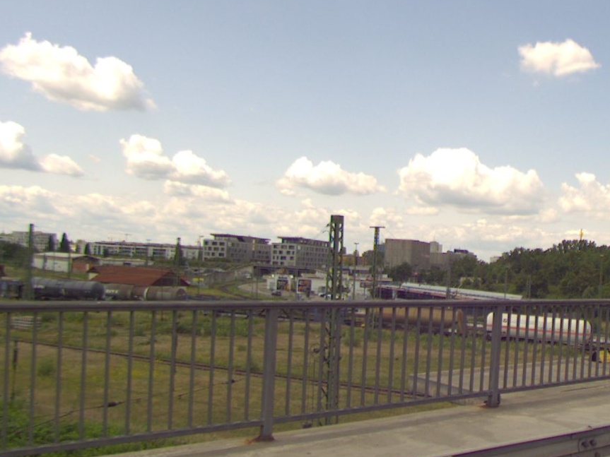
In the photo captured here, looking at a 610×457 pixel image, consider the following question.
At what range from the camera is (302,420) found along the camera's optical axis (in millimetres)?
41322

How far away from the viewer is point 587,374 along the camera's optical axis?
814 cm

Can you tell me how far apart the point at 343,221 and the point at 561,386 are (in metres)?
19.5

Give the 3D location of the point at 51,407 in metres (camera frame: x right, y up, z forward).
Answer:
(-12.74, -8.94, 38.73)

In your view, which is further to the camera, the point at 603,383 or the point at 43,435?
the point at 43,435

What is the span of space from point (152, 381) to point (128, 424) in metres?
18.5

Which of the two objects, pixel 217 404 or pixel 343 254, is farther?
pixel 217 404

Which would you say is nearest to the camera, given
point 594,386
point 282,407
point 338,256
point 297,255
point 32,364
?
point 594,386

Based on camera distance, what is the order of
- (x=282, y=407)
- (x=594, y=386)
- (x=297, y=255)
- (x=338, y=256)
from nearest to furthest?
(x=594, y=386)
(x=297, y=255)
(x=338, y=256)
(x=282, y=407)

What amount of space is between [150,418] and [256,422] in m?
6.06

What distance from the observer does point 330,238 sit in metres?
26.5

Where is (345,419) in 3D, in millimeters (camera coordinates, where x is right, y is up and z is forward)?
(2456, -11096, 42064)

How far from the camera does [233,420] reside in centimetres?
4124

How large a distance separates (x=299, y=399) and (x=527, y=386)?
42.2 meters

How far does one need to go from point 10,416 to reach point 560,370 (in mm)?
34718

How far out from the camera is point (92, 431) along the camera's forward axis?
3429 centimetres

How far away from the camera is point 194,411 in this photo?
144 feet

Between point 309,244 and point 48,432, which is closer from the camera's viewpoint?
point 309,244

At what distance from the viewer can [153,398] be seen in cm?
4796

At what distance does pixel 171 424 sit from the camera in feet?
133

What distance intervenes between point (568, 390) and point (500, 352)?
1355 mm

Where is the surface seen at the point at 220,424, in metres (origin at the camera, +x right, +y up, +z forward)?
(-4.67, -10.66, 40.74)

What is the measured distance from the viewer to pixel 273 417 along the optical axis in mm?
42353
